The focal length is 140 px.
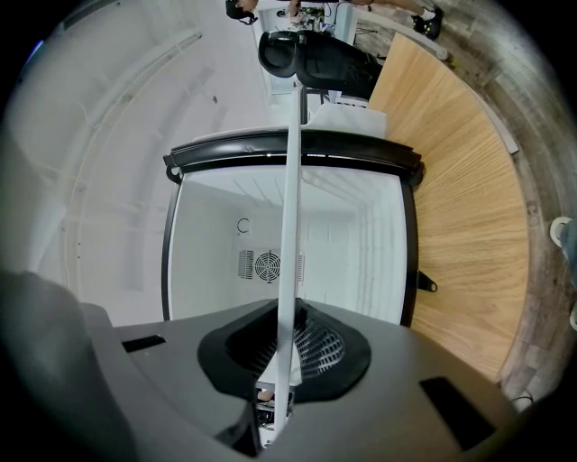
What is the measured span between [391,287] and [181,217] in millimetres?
411

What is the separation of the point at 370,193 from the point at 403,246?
0.119 metres

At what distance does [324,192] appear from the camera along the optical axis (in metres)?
0.272

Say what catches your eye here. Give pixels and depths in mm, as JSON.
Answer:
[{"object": "shelf", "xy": [290, 225], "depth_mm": 95}]

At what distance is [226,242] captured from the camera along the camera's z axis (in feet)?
1.231

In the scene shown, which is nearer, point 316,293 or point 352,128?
point 352,128

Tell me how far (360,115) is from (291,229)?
9.30 inches

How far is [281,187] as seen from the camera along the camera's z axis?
0.263 m

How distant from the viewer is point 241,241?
40.1 centimetres

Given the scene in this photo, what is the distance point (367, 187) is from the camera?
0.749 feet

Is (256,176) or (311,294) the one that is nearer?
(256,176)

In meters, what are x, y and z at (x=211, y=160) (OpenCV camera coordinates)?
(-0.135, -0.121, 0.202)

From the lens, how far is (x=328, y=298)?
0.358 meters

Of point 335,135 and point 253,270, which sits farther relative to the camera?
point 253,270

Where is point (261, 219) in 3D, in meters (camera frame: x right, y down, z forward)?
(-0.083, -0.031, 0.403)

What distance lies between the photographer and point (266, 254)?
38.7 centimetres

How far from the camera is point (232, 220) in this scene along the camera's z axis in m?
0.397

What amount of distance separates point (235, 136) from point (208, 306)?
1.205ft
